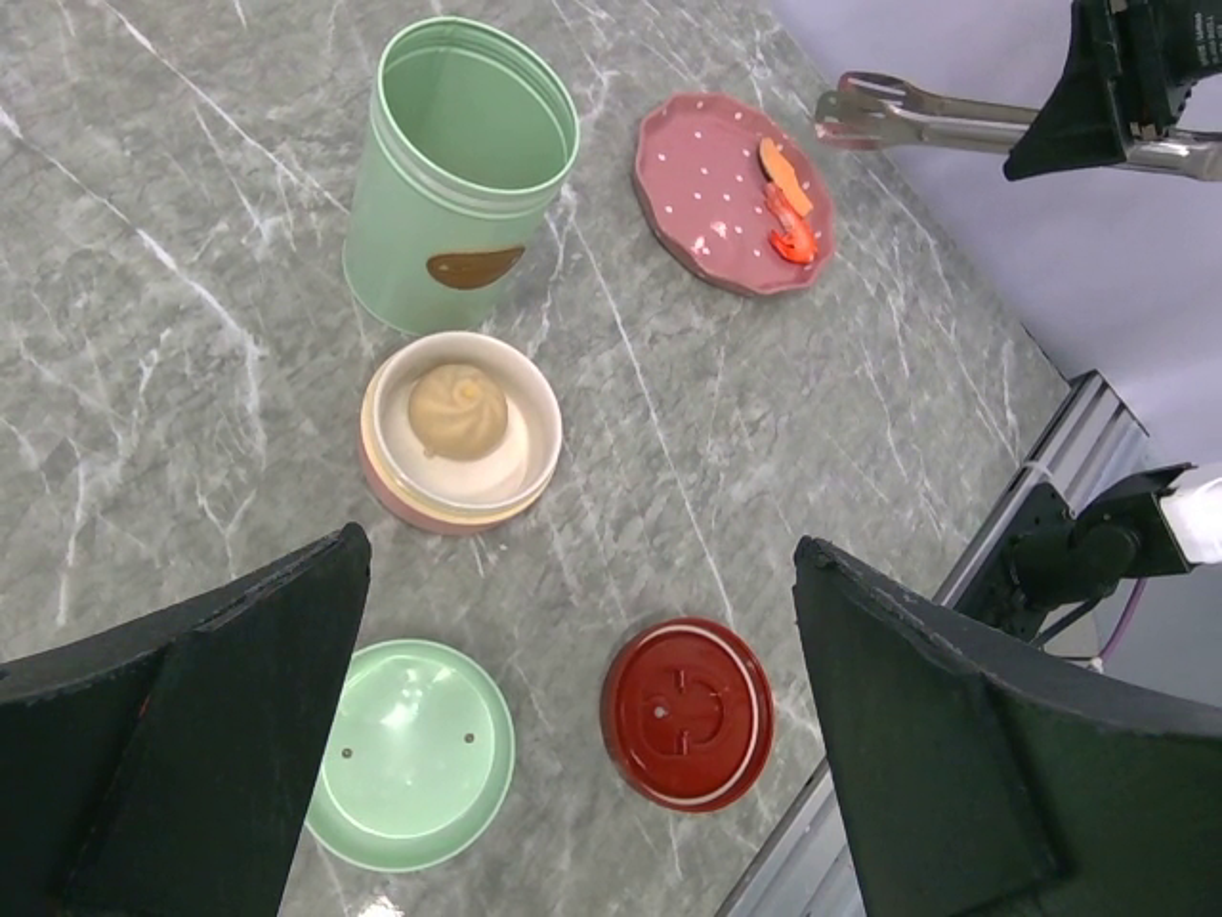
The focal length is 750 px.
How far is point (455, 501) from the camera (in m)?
0.415
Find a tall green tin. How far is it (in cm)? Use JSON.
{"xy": [472, 134], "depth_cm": 44.9}
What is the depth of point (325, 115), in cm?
51.2
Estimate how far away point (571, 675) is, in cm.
46.1
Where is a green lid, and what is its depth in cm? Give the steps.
Pixel: (417, 763)
Endpoints: (387, 870), (452, 648)
Apparent size = √((452 − 387)² + (870 − 648)²) = 231 px
Physical size ≈ 11.3 cm
Distance = focal length × physical size / apparent size = 750 × 11.3 / 231 = 36.7 cm
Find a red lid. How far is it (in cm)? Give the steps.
Pixel: (684, 688)
Endpoints: (687, 618), (687, 810)
Apparent size = 810 − 618 = 192 px
Physical size ≈ 11.7 cm
Distance = focal length × physical size / apparent size = 750 × 11.7 / 192 = 45.7 cm
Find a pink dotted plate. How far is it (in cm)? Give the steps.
Pixel: (697, 176)
Endpoints: (649, 114), (814, 278)
Apparent size = √((814 − 649)² + (278 − 114)²) = 233 px
Physical size ≈ 19.5 cm
Distance = focal length × physical size / apparent size = 750 × 19.5 / 233 = 62.8 cm
